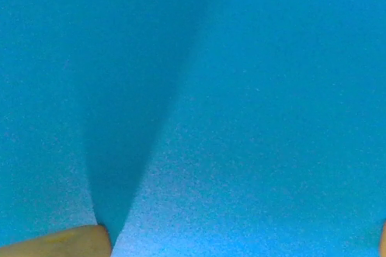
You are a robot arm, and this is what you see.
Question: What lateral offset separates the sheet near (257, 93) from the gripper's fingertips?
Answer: Right: 0.3 cm.

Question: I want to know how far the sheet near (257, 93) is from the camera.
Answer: 7.4 cm.

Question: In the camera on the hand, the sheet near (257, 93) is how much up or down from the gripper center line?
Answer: Up: 4.7 cm.

